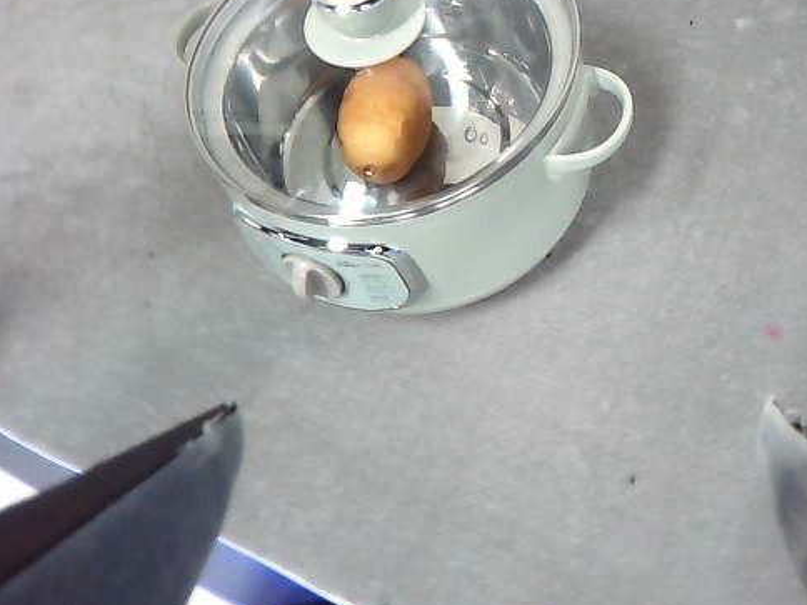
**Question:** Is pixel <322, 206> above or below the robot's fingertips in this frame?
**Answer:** above

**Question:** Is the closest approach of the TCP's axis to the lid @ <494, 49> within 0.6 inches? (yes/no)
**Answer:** no

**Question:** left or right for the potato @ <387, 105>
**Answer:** left

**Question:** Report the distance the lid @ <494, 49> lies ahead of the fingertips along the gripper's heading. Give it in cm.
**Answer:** 42.5 centimetres

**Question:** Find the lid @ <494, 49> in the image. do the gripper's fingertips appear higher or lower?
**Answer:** lower

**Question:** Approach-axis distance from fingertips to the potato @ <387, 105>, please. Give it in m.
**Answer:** 0.355 metres

